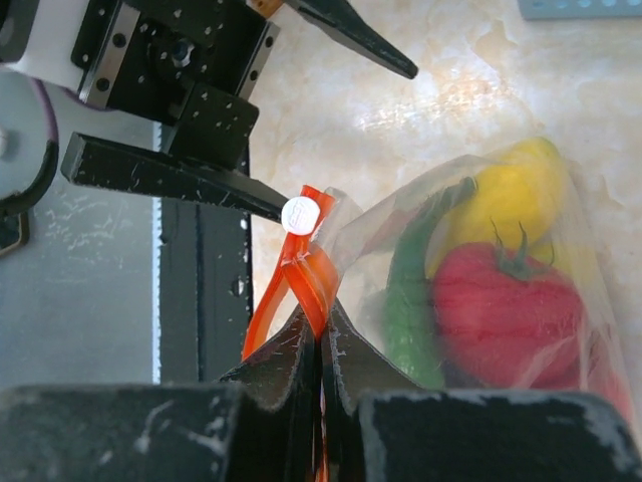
depth of pixel (x=562, y=227) - 29 cm
pixel (x=311, y=134) distance from lens - 42 cm
pixel (x=165, y=175) depth (from camera) - 20 cm
depth of pixel (x=35, y=231) - 60 cm
